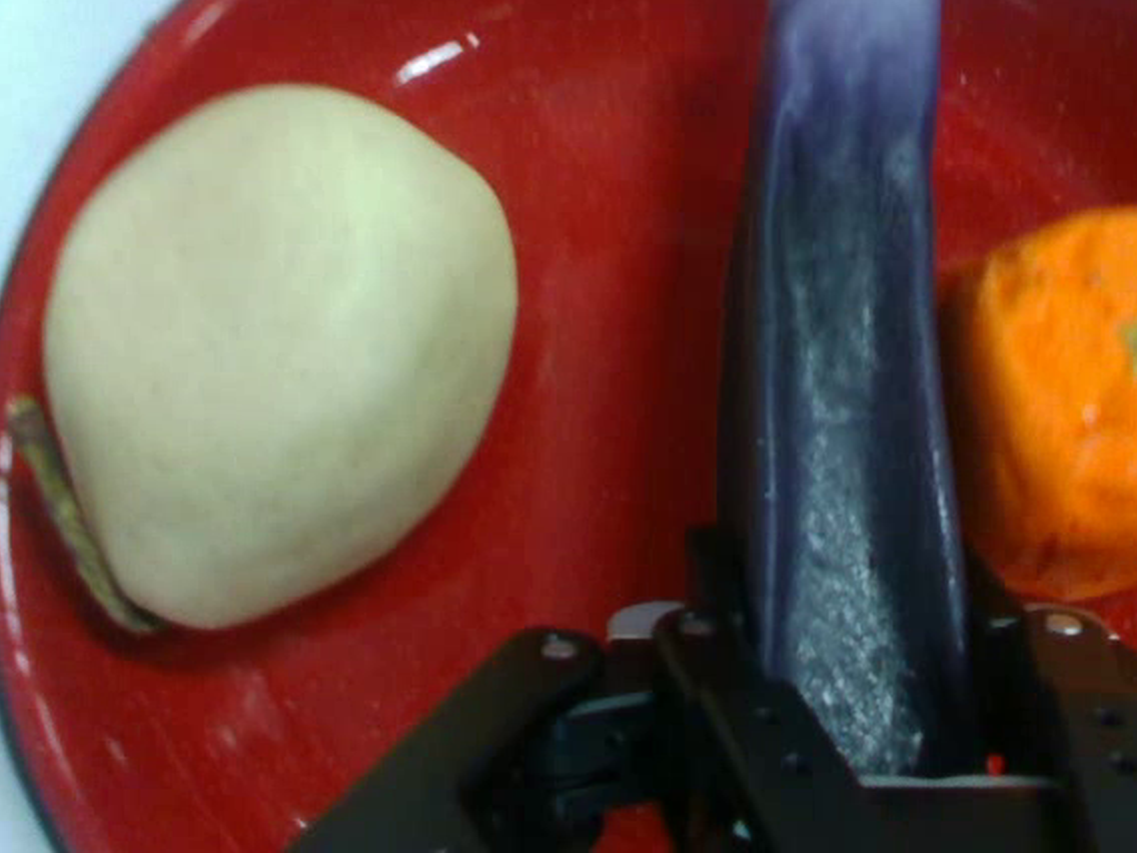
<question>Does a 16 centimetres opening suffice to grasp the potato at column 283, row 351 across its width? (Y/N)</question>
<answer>Y</answer>
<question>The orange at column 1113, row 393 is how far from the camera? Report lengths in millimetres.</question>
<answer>Around 183 millimetres.</answer>
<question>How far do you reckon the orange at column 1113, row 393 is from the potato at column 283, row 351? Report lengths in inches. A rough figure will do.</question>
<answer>~5 inches</answer>
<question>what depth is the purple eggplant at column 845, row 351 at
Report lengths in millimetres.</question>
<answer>Around 168 millimetres.</answer>
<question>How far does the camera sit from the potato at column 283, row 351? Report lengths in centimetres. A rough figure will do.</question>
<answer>Depth: 19 centimetres.</answer>
